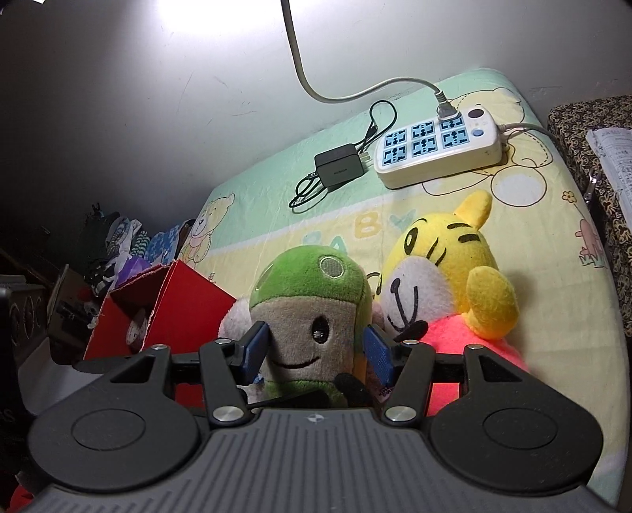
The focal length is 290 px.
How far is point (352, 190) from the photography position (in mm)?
415

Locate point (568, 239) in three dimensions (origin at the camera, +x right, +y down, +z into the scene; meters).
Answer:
(0.225, -0.015, 0.192)

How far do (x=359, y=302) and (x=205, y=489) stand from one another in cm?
11.9

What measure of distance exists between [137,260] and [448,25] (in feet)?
3.165

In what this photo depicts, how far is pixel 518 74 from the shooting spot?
0.381m

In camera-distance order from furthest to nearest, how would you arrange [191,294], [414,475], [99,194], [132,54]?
[99,194] > [132,54] > [191,294] > [414,475]

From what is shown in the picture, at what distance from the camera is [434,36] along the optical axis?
379 millimetres

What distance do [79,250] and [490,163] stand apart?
1.898 metres

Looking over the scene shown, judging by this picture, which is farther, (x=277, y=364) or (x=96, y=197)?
(x=96, y=197)

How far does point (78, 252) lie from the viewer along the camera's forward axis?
133.7cm

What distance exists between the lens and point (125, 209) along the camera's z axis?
0.964m

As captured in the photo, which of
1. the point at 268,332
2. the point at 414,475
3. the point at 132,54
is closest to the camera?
the point at 414,475

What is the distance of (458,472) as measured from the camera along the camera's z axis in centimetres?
3.7

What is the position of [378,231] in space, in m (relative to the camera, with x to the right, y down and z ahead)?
(0.072, -0.029, 0.341)

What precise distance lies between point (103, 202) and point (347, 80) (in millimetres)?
1039

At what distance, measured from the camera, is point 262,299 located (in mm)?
143

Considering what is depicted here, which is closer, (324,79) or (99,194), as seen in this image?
(324,79)

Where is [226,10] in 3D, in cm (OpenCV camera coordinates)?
(-16.8, -45.7, 38.5)

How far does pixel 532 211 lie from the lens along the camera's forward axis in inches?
9.04

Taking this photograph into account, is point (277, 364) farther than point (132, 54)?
No

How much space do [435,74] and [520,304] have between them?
453 mm

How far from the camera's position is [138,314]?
0.477 meters

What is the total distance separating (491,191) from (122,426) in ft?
1.114
